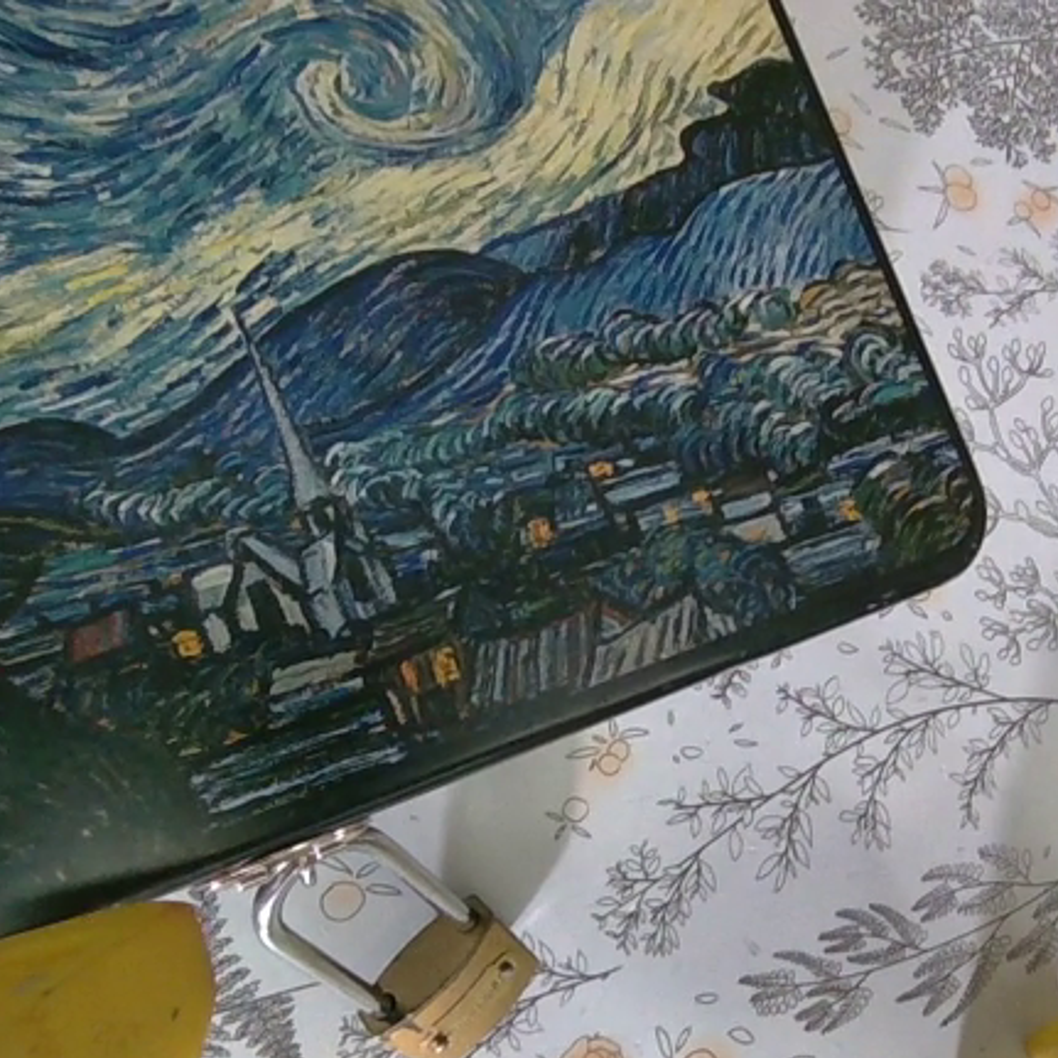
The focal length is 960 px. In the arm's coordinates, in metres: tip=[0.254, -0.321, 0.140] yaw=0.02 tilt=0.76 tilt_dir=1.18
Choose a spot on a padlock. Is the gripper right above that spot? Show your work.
Padlock: pixel (450, 985)
Going straight down, the gripper lands at: (476, 876)
Error right in the image ≈ -0.008 m
Error up in the image ≈ -0.018 m
Image right, in the arm's axes = (cos(yaw), sin(yaw)) = (cos(0.02), sin(0.02)) = (1.000, 0.020)
Image up, in the arm's axes = (-sin(yaw), cos(yaw)) = (-0.020, 1.000)
Move = error right × image right + error up × image up = -0.008 × (1.000, 0.020) + (-0.018) × (-0.020, 1.000) = (-0.008, -0.018) m
Target = tip + move = (0.254, -0.321) + (-0.008, -0.018) = (0.246, -0.339) m
Distance to move = √((-0.008)² + (-0.018)²) = 0.01970 m
Lined up (within 0.02 m)? 0.01970 < 0.02, so yes
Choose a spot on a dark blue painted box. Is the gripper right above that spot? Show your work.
Dark blue painted box: pixel (359, 369)
Going straight down, the gripper lands at: (476, 876)
Error right in the image ≈ -0.033 m
Error up in the image ≈ 0.074 m
Image right, in the arm's axes = (cos(yaw), sin(yaw)) = (cos(0.02), sin(0.02)) = (1.000, 0.020)
Image up, in the arm's axes = (-sin(yaw), cos(yaw)) = (-0.020, 1.000)
Move = error right × image right + error up × image up = -0.033 × (1.000, 0.020) + 0.074 × (-0.020, 1.000) = (-0.034, 0.073) m
Target = tip + move = (0.254, -0.321) + (-0.034, 0.073) = (0.220, -0.248) m
Distance to move = √((-0.034)² + 0.073²) = 0.081 m
Lined up (within 0.02 m)? 0.081 ≥ 0.02, so no
